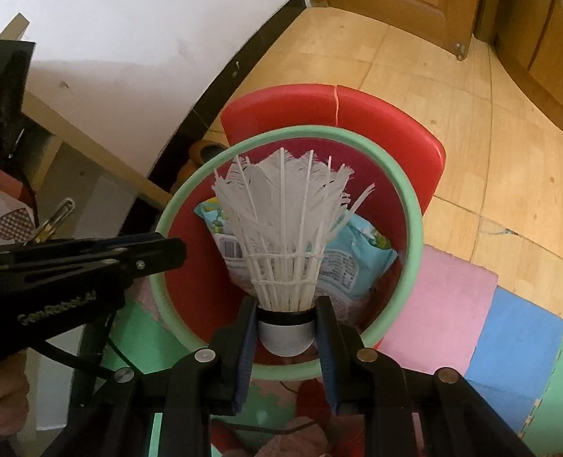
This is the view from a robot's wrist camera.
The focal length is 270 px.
please estimate depth for the white feather shuttlecock near (284, 221)
[centimetres] Use a full sentence. Answer: In camera coordinates, the white feather shuttlecock near (284, 221) has a depth of 9.9 centimetres.
depth from camera for the green-rimmed red plastic bin near (413, 221)
[centimetres] Use a full sentence. Answer: The estimated depth of the green-rimmed red plastic bin near (413, 221) from the camera is 19.3 centimetres.
How much distance separates the camera from the spot at pixel (249, 173)? [centimetres] Use a full sentence. Answer: The distance from the camera to the spot at pixel (249, 173) is 9.9 centimetres.
How far into the scene is the spot at pixel (418, 163), counting from the camera? [centimetres] Use a full sentence. Answer: The spot at pixel (418, 163) appears at a camera distance of 24.7 centimetres.
I want to know how far the spot at pixel (300, 324) is from the green-rimmed red plastic bin near (413, 221). [centimetres] Reply in plain English. Answer: Straight-line distance, the spot at pixel (300, 324) to the green-rimmed red plastic bin near (413, 221): 14.0 centimetres.
the depth at the spot at pixel (254, 393)? [centimetres] Use a full sentence. Answer: Seen from the camera, the spot at pixel (254, 393) lies at a depth of 63.6 centimetres.
Tell me which of the spot at pixel (188, 251) and the spot at pixel (300, 324) sits nearer to the lens. Use a full sentence. Answer: Of the spot at pixel (188, 251) and the spot at pixel (300, 324), the camera is closer to the spot at pixel (300, 324).
So how much further back is the spot at pixel (468, 39) than the spot at pixel (377, 250), then? [centimetres] Use a full sentence. Answer: Behind the spot at pixel (377, 250), at a greater camera distance, sits the spot at pixel (468, 39), by 43.9 centimetres.
